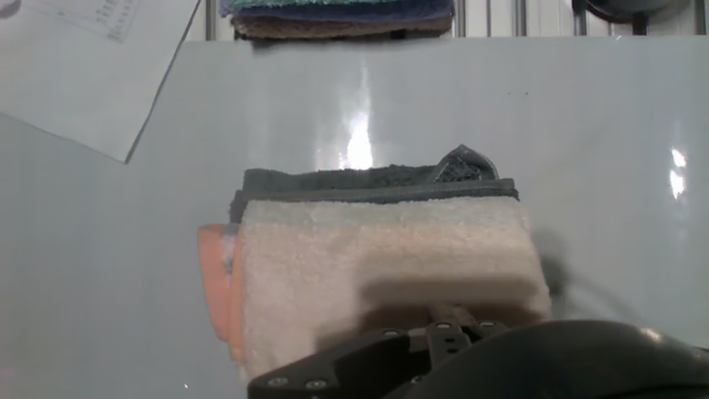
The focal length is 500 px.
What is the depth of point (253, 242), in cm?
28.0
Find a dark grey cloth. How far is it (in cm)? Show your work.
Pixel: (463, 175)
Opposite edges: (236, 193), (495, 171)
Span in pixels = sqrt((495 - 236)^2 + (193 - 171)^2) = 260 px
Physical span: about 16.4 cm
Distance from the camera = focal length * physical span / span in pixels = 500 * 16.4 / 260 = 31.5 cm
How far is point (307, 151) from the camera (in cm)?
36.8
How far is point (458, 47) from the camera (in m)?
0.373
